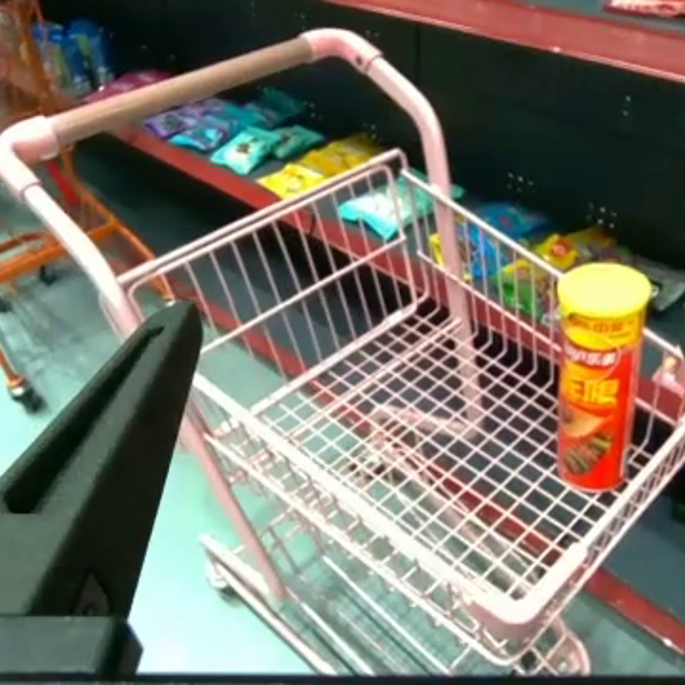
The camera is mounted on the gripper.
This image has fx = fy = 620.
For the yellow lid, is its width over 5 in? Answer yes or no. No.
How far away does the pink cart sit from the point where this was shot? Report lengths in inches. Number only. 23.8
